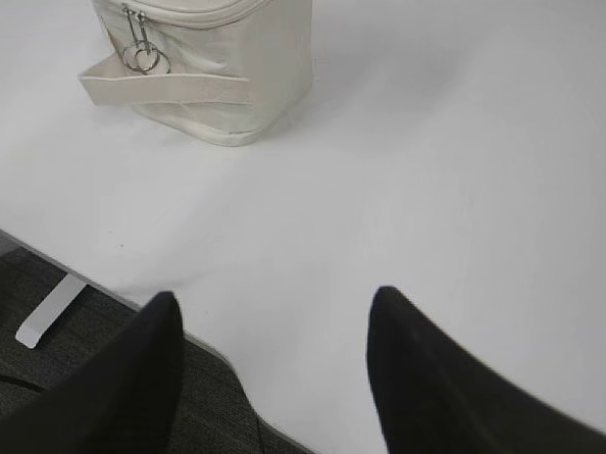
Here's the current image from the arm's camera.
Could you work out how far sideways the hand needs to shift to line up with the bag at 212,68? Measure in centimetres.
4.2 to the left
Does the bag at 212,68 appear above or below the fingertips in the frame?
above
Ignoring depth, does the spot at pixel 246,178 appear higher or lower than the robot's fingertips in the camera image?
higher
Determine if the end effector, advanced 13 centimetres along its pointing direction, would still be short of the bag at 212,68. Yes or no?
yes
